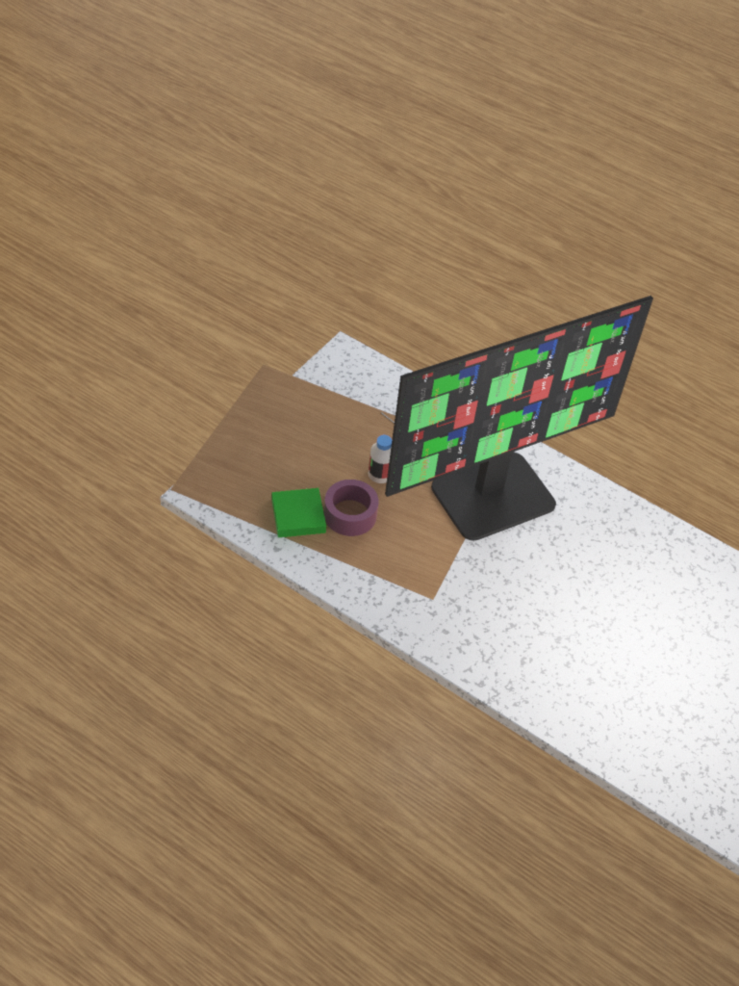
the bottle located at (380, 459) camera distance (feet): 8.3
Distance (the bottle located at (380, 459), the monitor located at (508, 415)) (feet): 1.0
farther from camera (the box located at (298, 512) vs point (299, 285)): point (299, 285)
